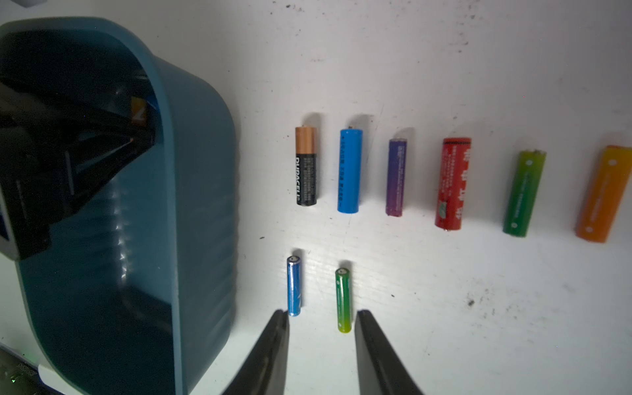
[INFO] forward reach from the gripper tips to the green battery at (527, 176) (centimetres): 4.3
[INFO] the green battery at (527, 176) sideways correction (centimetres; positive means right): 10.7
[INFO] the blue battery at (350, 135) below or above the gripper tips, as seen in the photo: above
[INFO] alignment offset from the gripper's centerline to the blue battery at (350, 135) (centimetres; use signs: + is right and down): (1.9, -6.0)
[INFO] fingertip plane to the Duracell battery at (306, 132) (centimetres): 7.8
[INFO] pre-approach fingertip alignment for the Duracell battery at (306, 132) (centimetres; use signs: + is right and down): (-0.7, -6.0)
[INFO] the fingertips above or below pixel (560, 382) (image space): above
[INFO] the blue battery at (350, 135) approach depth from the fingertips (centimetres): 6.9
